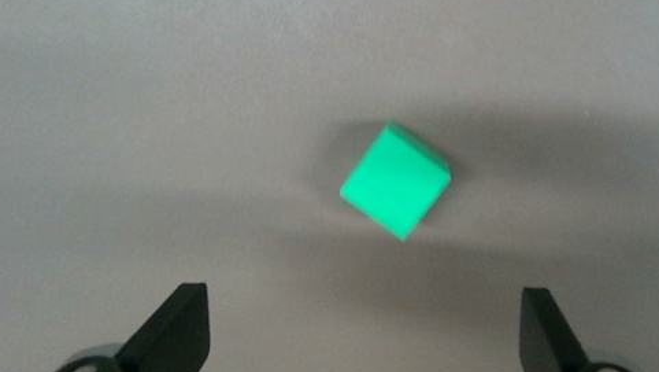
Compute the x-y correction (end-effector frame, no approach) needed to point the gripper at the green cube at x=395, y=180.
1) 9 mm right, 31 mm up
2) 9 mm right, 31 mm down
Answer: 1) 9 mm right, 31 mm up
How far back from the lens is the green cube at x=395, y=180?
1) 373 mm
2) 228 mm
Answer: 2) 228 mm
